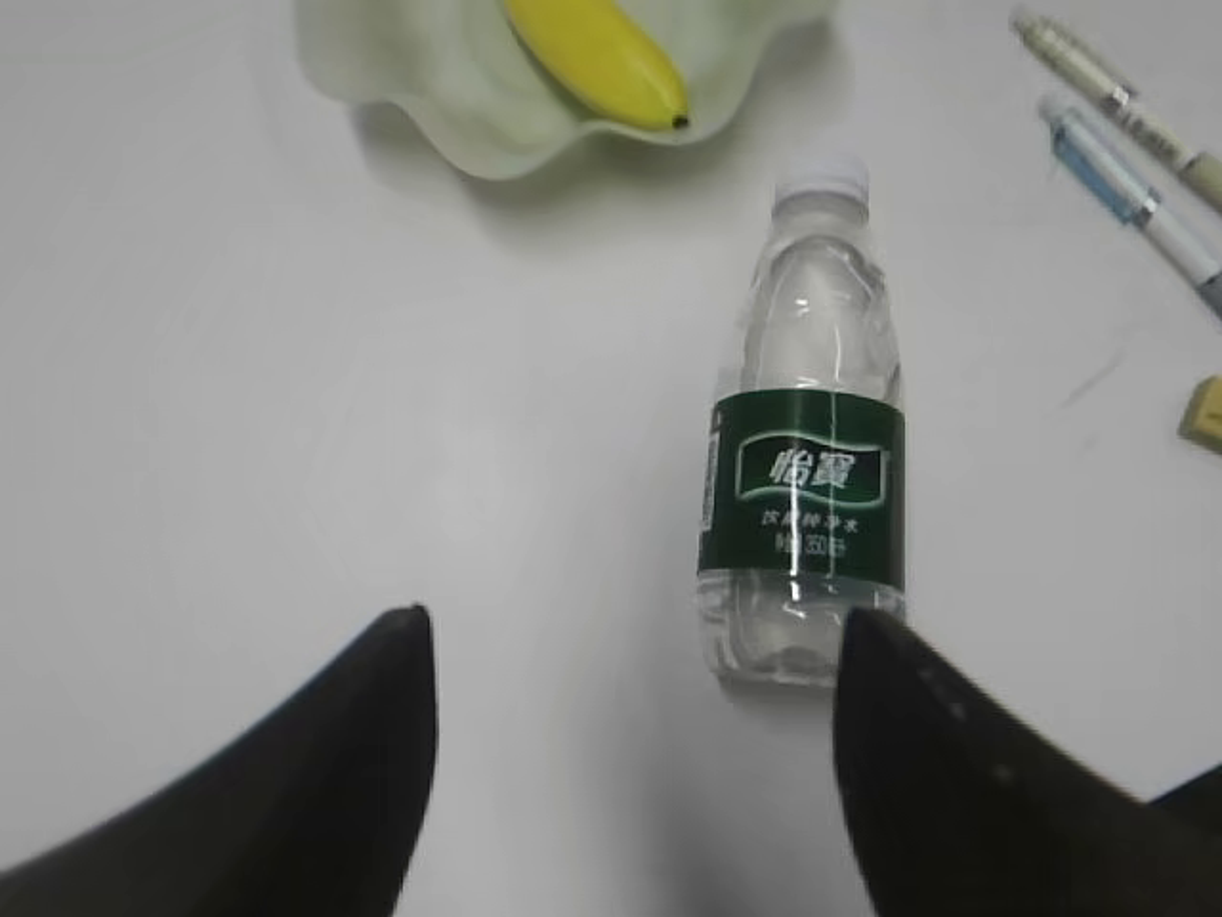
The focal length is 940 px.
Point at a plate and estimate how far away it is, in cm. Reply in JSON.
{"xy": [447, 62], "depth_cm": 37.8}
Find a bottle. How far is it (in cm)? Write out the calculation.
Location: (804, 486)
Edge pixels: (713, 422), (904, 422)
Span in pixels = 904 − 713 = 191 px
Physical span ≈ 5.5 cm
Depth = focal length × physical span ÷ span in pixels = 940 × 5.5 ÷ 191 = 27.1 cm
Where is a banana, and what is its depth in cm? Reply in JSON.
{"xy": [600, 56], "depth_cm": 33.4}
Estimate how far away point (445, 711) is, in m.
0.29
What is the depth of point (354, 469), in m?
0.32
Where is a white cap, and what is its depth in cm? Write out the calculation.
Location: (837, 172)
Edge pixels: (779, 179), (867, 179)
Span in pixels = 867 − 779 = 88 px
Physical span ≈ 2.9 cm
Depth = focal length × physical span ÷ span in pixels = 940 × 2.9 ÷ 88 = 31.0 cm
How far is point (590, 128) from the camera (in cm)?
31.1
